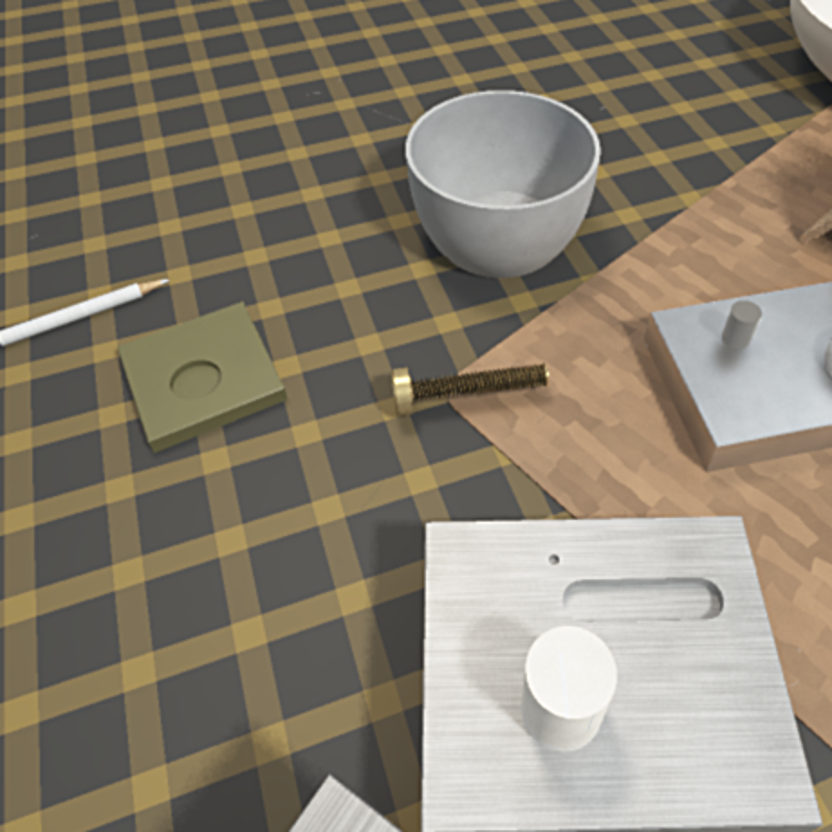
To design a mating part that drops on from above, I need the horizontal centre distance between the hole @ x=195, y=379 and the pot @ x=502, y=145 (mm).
193 mm
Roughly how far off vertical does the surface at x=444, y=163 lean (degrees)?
14 deg
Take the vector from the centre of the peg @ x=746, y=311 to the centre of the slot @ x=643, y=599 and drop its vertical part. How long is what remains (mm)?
156 mm
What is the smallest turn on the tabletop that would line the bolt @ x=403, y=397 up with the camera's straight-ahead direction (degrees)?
88 deg
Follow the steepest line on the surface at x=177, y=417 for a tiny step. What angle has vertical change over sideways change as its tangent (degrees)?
1 deg
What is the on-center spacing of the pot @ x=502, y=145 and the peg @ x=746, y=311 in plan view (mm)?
152 mm
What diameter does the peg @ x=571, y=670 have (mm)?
27 mm
